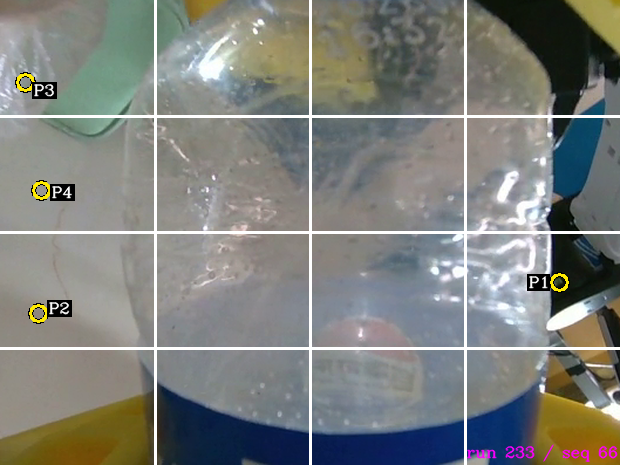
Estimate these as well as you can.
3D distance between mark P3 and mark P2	0.32 metres
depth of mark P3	0.18 metres
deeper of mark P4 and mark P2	mark P4
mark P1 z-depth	0.41 metres
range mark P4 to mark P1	0.55 metres
